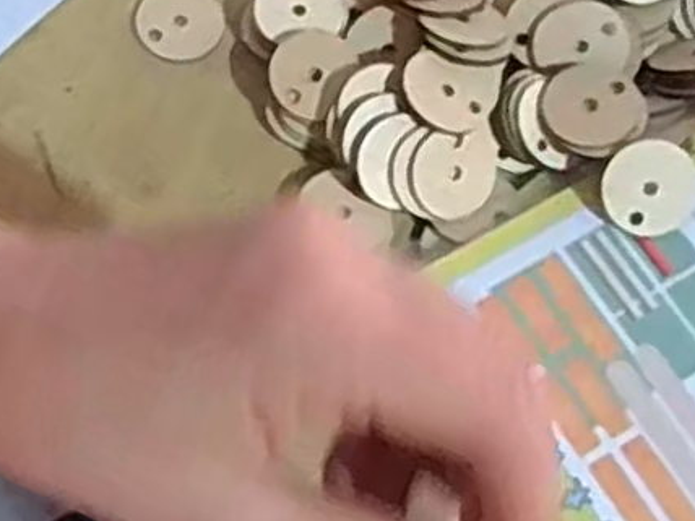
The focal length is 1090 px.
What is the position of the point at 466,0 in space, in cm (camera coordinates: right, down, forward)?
(4.5, -9.8, 41.6)

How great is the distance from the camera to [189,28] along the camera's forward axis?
1.377ft

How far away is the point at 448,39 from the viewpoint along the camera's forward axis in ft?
1.32

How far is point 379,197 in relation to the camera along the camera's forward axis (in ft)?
1.29

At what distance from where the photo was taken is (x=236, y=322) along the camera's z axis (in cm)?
19.9

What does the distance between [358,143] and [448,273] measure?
2.20 inches

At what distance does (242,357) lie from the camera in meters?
0.20

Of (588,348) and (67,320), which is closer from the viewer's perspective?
(67,320)

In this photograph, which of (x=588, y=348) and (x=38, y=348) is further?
(x=588, y=348)

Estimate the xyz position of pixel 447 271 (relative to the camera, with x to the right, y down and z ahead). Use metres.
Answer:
(0.035, 0.004, 0.387)

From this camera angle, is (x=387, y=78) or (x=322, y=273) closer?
(x=322, y=273)

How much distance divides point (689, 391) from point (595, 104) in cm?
10.7

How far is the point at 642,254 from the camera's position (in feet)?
1.32

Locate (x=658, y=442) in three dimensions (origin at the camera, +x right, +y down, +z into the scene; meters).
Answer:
(0.103, 0.061, 0.376)

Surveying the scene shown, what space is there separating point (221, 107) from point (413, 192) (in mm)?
81

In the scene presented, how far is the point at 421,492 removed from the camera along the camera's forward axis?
0.23 m

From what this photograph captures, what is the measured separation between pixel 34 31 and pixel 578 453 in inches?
9.92

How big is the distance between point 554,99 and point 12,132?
20.1 cm

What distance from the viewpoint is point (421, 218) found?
401mm

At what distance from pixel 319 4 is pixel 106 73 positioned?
0.282 ft

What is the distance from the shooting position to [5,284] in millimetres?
218
